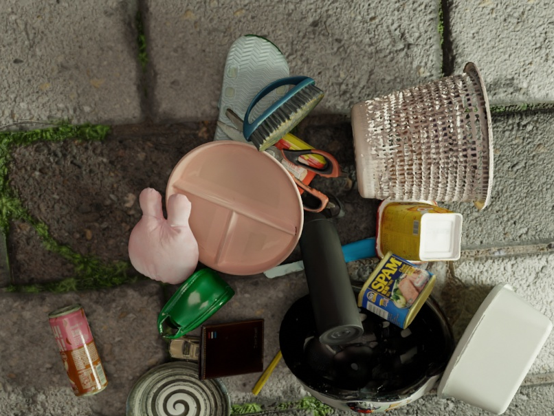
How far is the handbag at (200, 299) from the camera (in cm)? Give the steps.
Edge pixels: (220, 277), (161, 336)
Actual size across the view ≈ 13.5 cm
Size in pixels = sqrt((220 - 161)^2 + (336 - 277)^2) = 83 px
Focal length ≈ 630 px
Depth = focal length * actual size / size in pixels = 630 * 13.5 / 83 = 102.5 cm
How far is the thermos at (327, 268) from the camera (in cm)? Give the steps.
Edge pixels: (315, 212), (343, 344)
Actual size across the view ≈ 21.1 cm
Size in pixels = sqrt((343 - 315)^2 + (344 - 212)^2) = 135 px
Depth = focal length * actual size / size in pixels = 630 * 21.1 / 135 = 98.5 cm
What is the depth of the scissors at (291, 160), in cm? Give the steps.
Edge pixels: (229, 108), (321, 211)
Actual size across the view ≈ 21.6 cm
Size in pixels = sqrt((321 - 229)^2 + (211 - 108)^2) = 138 px
Depth = focal length * actual size / size in pixels = 630 * 21.6 / 138 = 98.6 cm
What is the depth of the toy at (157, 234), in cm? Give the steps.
Edge pixels: (155, 189), (155, 280)
Actual size across the view ≈ 14.7 cm
Size in pixels = 280 - 189 = 91 px
Depth = focal length * actual size / size in pixels = 630 * 14.7 / 91 = 101.8 cm
